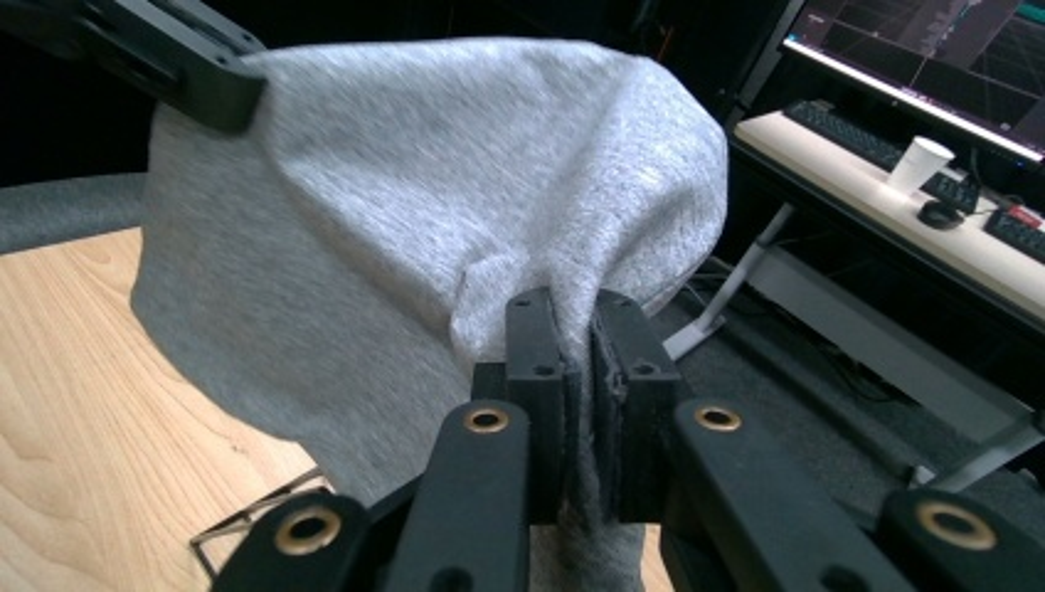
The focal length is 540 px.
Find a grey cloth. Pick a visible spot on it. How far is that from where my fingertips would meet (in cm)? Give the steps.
Where the fingertips would meet: pixel (563, 327), depth: about 11.2 cm
Grey cloth: pixel (452, 173), depth: about 16.8 cm
Forward = object depth - fingertip depth = 16.8 - 11.2 = 5.6 cm
Right of the fingertips: about -3.1 cm
Down from the fingertips: about -4.5 cm
Total distance = sqrt(forward^2 + right^2 + down^2) = sqrt(5.6^2 + (-3.1)^2 + (-4.5)^2) = 7.8 cm
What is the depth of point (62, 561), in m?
0.324
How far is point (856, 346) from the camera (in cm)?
150.0
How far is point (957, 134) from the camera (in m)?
1.205
